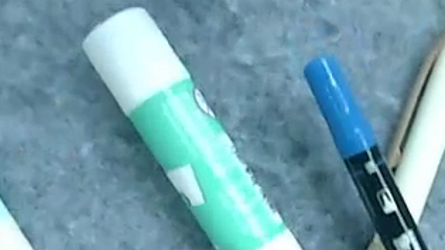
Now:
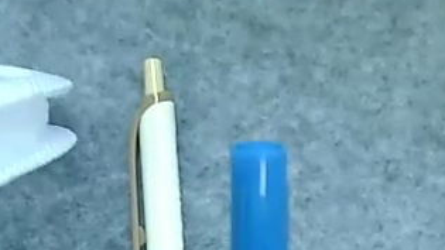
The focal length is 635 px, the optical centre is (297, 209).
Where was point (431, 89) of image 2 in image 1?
out of view
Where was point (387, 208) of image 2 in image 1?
out of view
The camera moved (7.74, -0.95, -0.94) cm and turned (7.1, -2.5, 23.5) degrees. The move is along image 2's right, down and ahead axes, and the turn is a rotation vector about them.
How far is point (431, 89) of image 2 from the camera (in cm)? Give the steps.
Match in image 1: out of view, so can't triangulate
Depth by eye ~ 19.5 cm
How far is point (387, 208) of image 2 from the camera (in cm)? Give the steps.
Match in image 1: out of view, so can't triangulate
Depth by eye ~ 19.2 cm
